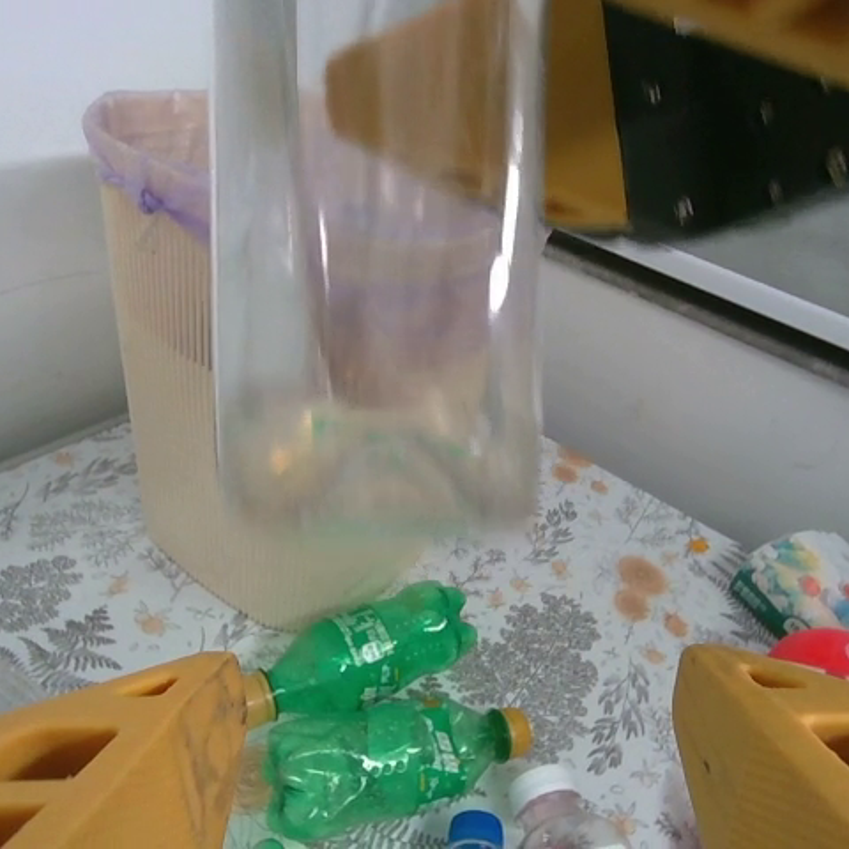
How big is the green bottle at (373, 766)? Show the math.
Physical span ≈ 16.0 cm
Opposite edges: (268, 787), (532, 736)
Span in the image = √((532 − 268)² + (787 − 736)²) = 269 px
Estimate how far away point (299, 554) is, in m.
0.446
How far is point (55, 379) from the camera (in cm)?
62.2
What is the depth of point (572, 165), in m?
0.144
